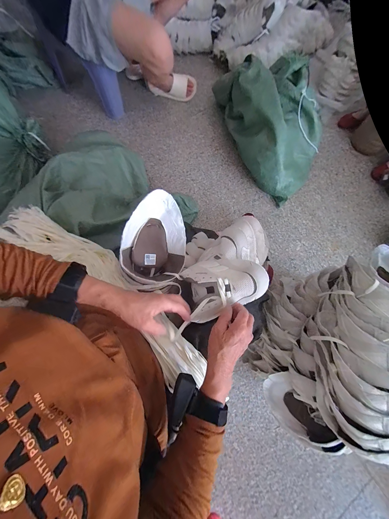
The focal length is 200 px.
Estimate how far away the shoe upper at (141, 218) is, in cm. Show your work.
Edge pixels: (156, 189), (149, 291)
True size ~ 24.6 cm
Apparent size = sqrt((156 - 149)**2 + (291 - 189)**2) = 102 px
Distance from the camera = focal length * true size / apparent size = 200 * 24.6 / 102 = 48.2 cm
